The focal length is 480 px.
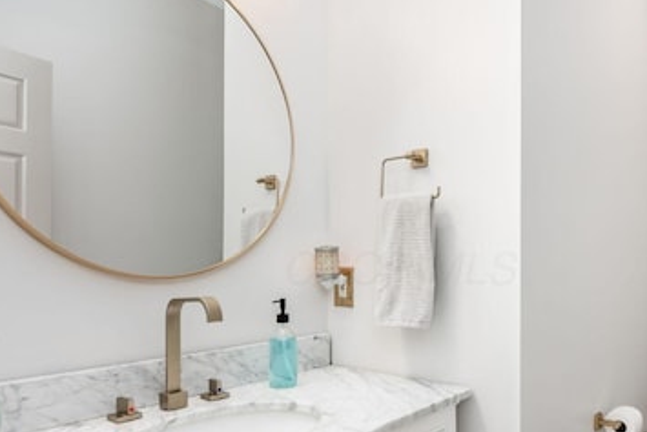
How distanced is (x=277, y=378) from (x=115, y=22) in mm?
958

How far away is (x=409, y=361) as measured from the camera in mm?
1340

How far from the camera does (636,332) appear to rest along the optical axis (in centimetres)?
181

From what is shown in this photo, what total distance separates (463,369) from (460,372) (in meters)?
0.02

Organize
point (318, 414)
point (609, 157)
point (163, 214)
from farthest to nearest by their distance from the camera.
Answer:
point (609, 157), point (163, 214), point (318, 414)

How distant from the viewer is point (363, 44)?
1.61 metres

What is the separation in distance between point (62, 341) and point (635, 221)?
2.00 m

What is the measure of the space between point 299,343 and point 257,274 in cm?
25

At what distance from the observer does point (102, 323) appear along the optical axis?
3.85 ft

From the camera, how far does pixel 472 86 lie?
4.17 ft

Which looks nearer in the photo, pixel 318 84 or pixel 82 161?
pixel 82 161

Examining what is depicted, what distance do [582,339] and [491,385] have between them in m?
0.46

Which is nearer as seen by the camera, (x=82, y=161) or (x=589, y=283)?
(x=82, y=161)

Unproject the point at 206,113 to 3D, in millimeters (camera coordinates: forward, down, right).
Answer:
(1439, -270, -301)

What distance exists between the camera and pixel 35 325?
3.57ft

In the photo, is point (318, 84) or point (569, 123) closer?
point (569, 123)

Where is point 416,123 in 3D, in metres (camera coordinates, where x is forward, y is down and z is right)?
(1.40, -0.26, 0.28)

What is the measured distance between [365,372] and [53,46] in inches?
43.9

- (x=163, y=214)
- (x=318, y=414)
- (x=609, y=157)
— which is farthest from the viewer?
(x=609, y=157)

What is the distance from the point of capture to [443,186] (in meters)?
1.31

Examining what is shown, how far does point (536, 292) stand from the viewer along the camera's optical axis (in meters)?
1.17

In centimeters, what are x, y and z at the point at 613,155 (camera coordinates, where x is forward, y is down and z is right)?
(167, -22, 108)

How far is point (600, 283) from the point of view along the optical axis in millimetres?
1514
